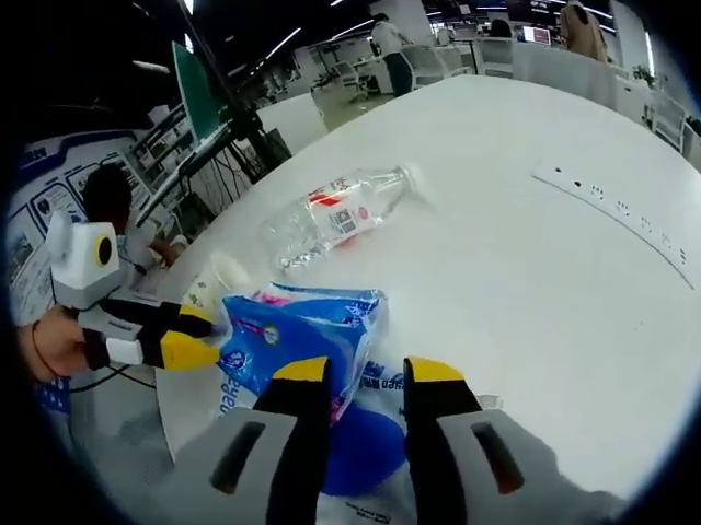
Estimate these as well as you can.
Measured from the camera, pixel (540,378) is 100 millimeters away.
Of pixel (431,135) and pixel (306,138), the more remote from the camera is pixel (306,138).
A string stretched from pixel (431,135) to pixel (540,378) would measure 365 millimeters.
